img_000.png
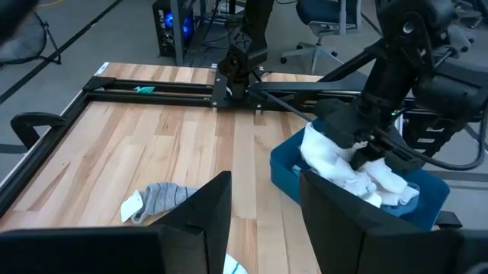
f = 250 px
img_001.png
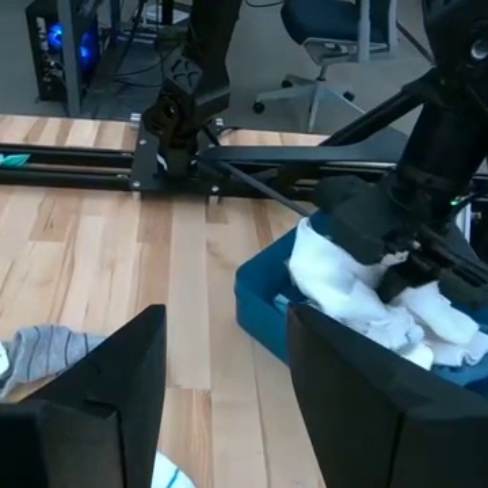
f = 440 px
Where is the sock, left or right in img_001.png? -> right
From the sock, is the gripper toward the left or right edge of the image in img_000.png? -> left
